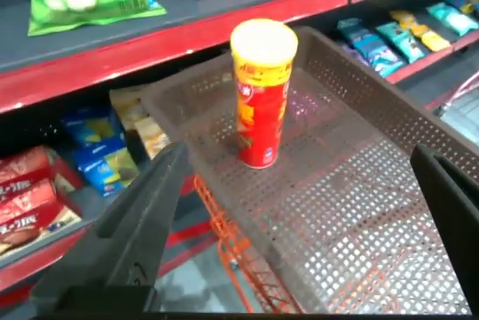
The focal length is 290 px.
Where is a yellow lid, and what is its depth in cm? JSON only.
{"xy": [263, 41], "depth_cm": 29.8}
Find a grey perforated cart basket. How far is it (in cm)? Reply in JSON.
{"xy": [380, 204], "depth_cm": 44.6}
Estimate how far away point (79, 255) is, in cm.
6.9
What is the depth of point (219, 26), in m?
0.452
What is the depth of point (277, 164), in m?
0.463
